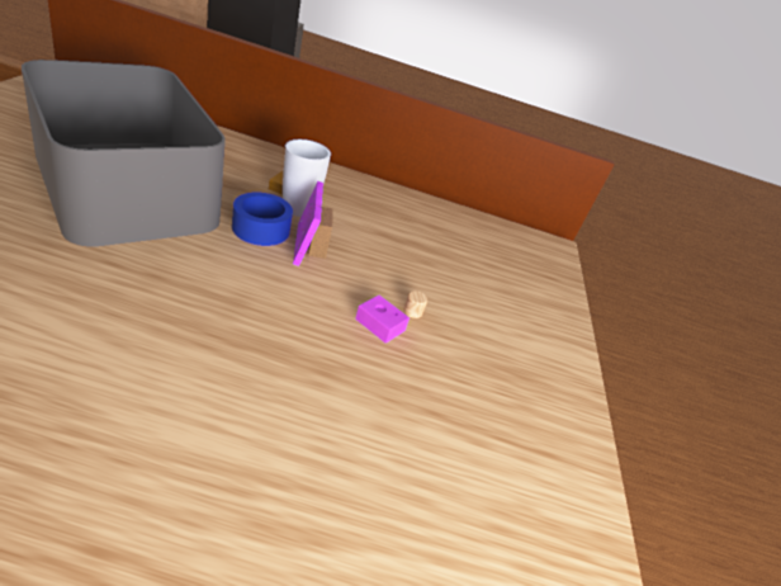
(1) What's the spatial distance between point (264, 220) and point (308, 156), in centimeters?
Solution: Approx. 19.4 centimeters.
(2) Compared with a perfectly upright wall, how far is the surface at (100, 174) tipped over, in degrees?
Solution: Approx. 0°.
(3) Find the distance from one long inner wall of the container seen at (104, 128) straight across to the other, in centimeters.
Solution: Approx. 23.6 centimeters.
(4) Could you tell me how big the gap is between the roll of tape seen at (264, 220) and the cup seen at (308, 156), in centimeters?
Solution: Approx. 2.7 centimeters.
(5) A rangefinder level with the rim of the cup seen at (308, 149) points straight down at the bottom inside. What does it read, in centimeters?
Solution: Approx. 12.6 centimeters.
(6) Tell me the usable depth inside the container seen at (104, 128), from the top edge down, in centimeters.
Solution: Approx. 15.8 centimeters.
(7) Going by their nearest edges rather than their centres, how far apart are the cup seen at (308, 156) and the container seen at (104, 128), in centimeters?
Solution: Approx. 12.2 centimeters.
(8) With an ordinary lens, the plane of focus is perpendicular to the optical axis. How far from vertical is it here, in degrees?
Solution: Approx. 37°.
